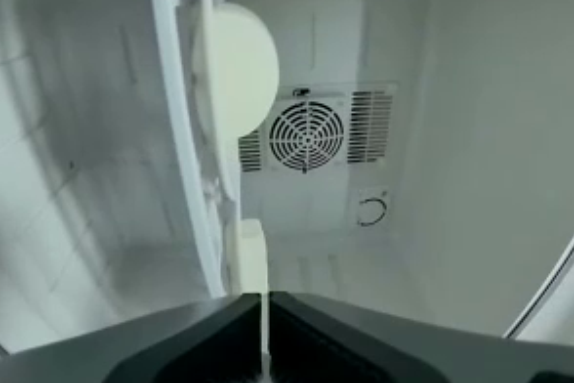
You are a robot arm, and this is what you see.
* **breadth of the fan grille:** 8.0 centimeters
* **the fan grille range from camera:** 30.6 centimeters
